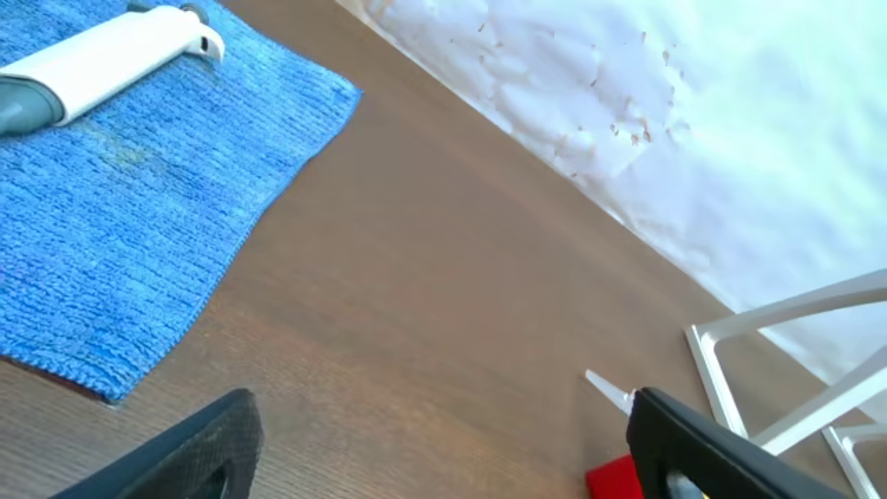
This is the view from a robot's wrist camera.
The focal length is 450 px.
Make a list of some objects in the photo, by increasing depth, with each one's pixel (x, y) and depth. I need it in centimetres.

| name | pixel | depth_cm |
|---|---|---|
| white handheld device | [56, 85] | 20.8 |
| blue cloth | [121, 222] | 20.8 |
| white rack | [708, 347] | 51.0 |
| white plastic sheet | [746, 142] | 55.3 |

